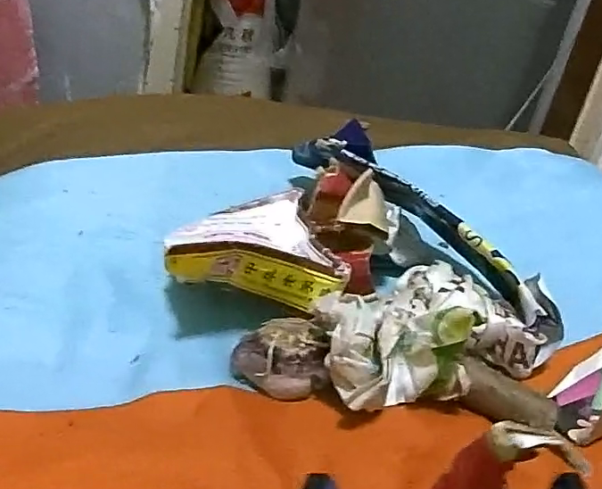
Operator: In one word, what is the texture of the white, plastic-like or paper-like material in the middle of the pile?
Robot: Crumpled
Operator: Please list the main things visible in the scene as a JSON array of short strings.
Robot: ["yellow and white packaging", "crumpled white material", "long dark strip of packaging", "purplish-brown rounded object", "brown tube-like object", "red object", "blue surface", "orange surface", "white bag in the background"]
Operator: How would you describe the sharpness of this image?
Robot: The image is somewhat soft and blurry, with fine details smeared.
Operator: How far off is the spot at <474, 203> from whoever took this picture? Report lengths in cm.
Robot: 27.0 centimetres
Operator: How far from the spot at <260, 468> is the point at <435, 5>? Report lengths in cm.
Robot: 111.2 centimetres
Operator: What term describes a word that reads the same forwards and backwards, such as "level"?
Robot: A palindrome
